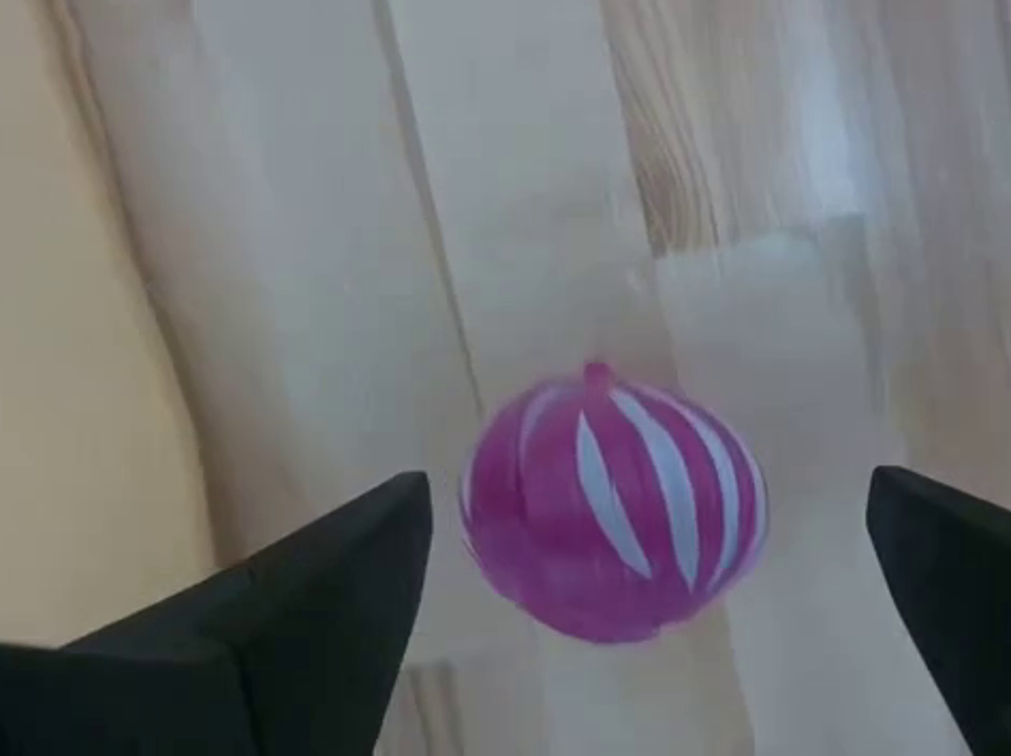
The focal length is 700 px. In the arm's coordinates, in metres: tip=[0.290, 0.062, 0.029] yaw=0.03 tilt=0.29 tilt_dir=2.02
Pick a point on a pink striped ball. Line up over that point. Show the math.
Pink striped ball: pixel (614, 507)
Spot straight below the gripper: (654, 493)
Error right in the image ≈ -0.006 m
Error up in the image ≈ -0.001 m
Image right, in the arm's axes = (cos(yaw), sin(yaw)) = (cos(0.03), sin(0.03)) = (1.000, 0.030)
Image up, in the arm's axes = (-sin(yaw), cos(yaw)) = (-0.030, 1.000)
Move = error right × image right + error up × image up = -0.006 × (1.000, 0.030) + (-0.001) × (-0.030, 1.000) = (-0.006, -0.001) m
Goal = tip + move = (0.290, 0.062) + (-0.006, -0.001) = (0.284, 0.061) m
Distance to move = √((-0.006)² + (-0.001)²) = 0.006 m
Lined up to begin with (within 0.02 m)? 0.006 < 0.02, so yes
